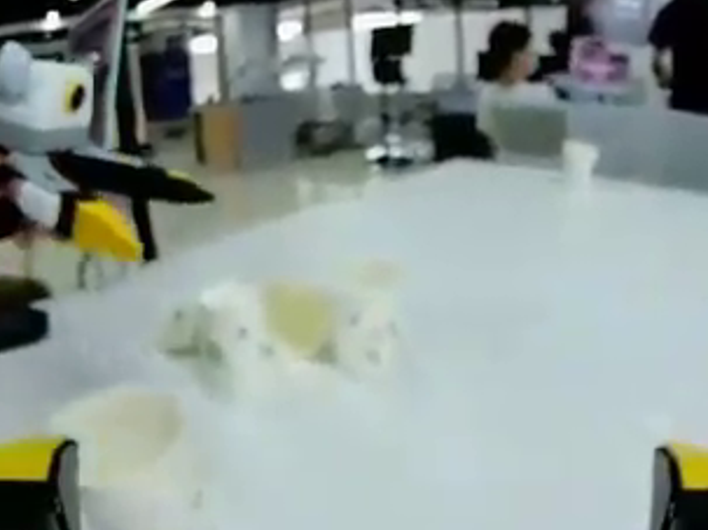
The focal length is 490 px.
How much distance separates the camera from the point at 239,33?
5.734 metres

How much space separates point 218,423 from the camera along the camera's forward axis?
0.350 m

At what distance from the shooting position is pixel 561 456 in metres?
0.294

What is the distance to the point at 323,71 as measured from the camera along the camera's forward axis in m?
6.079

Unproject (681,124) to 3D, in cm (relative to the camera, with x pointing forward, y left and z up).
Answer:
(88.7, -72.0, 29.7)

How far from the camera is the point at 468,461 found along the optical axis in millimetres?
303

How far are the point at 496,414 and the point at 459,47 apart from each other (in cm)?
639.2

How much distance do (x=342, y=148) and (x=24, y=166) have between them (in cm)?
606.4

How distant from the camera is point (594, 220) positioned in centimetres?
74.6

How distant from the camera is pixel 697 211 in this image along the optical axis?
0.765 m

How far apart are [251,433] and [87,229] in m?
0.182

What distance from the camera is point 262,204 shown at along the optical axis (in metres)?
4.168

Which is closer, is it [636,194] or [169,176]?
[169,176]

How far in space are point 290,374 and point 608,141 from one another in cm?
96.4

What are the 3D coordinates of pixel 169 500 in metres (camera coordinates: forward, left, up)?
(0.189, 0.080, -0.104)

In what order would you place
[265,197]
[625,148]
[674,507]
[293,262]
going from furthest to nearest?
[265,197] > [625,148] > [293,262] > [674,507]

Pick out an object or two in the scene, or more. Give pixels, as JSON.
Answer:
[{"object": "single cup", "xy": [129, 458]}]

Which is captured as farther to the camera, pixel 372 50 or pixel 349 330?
pixel 372 50
